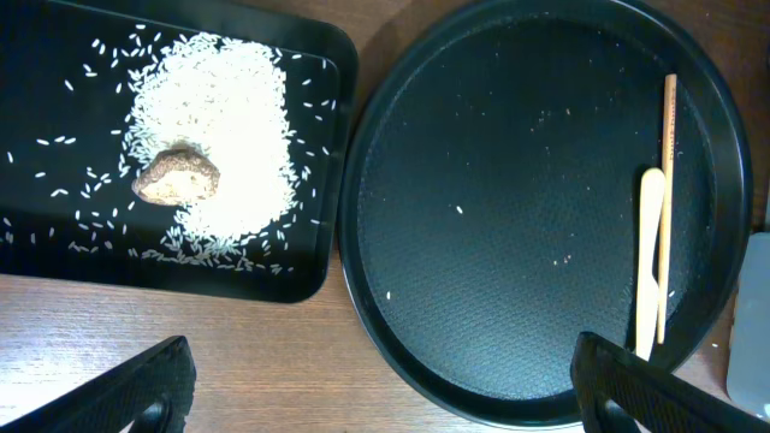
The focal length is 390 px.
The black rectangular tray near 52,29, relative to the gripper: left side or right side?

It's left for the black rectangular tray near 52,29.

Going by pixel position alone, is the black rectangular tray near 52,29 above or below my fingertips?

The black rectangular tray near 52,29 appears above the fingertips in the picture.

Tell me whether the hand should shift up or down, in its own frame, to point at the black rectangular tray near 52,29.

Move up.

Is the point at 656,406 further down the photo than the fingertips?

Yes.

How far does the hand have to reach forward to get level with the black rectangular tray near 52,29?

21.7 cm in the pointing direction.

